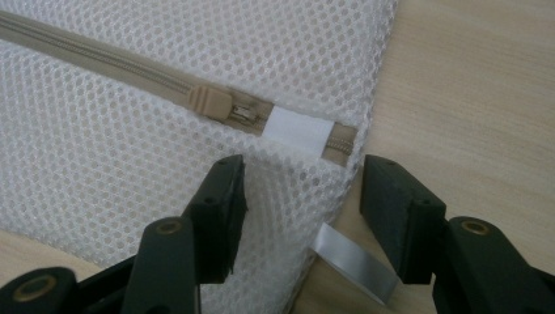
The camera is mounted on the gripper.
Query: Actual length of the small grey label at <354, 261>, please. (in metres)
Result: I'd guess 0.030 metres.
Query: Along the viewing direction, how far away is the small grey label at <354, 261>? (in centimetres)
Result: It's 9.5 centimetres away.
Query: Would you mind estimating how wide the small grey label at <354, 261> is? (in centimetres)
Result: Approximately 1.1 centimetres.
